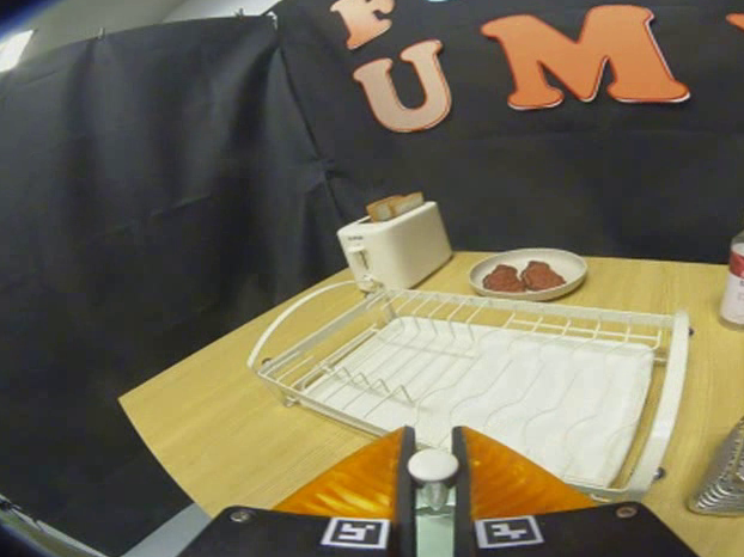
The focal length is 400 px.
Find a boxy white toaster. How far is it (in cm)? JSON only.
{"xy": [395, 246], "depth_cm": 66.2}
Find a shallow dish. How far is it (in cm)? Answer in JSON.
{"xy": [567, 287], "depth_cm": 54.5}
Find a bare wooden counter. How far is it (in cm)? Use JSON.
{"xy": [219, 426], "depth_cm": 44.1}
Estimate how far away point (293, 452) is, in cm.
37.8
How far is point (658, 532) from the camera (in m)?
0.07
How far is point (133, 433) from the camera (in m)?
0.78
